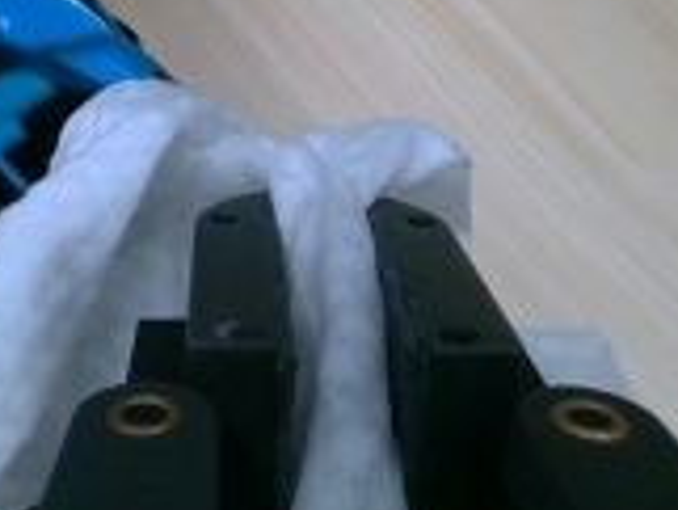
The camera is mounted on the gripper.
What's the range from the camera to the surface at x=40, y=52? 0.141 metres
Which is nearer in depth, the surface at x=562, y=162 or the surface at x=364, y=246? The surface at x=364, y=246
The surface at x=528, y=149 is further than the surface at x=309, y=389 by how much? 0.094 metres
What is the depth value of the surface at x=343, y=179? 0.094 metres
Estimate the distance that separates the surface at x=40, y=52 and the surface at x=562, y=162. 0.095 metres
